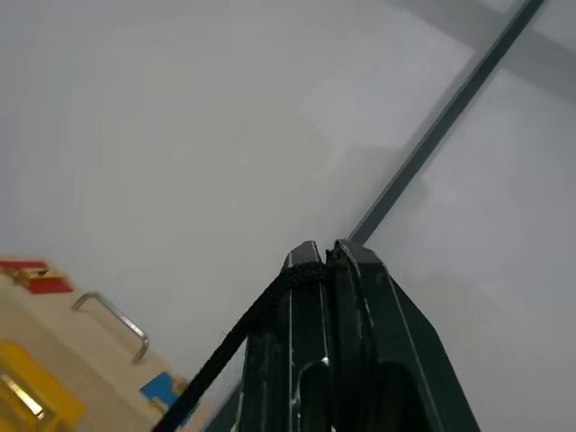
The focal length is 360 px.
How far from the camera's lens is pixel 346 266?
0.076 meters

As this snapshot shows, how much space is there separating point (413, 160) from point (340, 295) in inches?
22.02

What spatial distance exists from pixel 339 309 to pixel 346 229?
0.537m

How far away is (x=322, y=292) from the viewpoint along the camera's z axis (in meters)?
0.074

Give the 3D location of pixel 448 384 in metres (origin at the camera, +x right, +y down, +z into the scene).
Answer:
(0.028, 0.028, 0.059)

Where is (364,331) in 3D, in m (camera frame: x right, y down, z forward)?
(0.014, 0.021, 0.064)

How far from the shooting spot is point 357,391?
6.3 centimetres

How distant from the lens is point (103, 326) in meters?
0.411

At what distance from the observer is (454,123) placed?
1.923ft

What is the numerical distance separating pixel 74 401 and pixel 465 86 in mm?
675

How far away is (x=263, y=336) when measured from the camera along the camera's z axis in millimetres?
68

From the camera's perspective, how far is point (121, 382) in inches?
13.39

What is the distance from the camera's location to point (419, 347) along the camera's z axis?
62 millimetres

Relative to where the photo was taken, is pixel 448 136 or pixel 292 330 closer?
pixel 292 330

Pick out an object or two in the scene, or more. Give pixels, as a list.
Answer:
- thin black cord (236, 339)
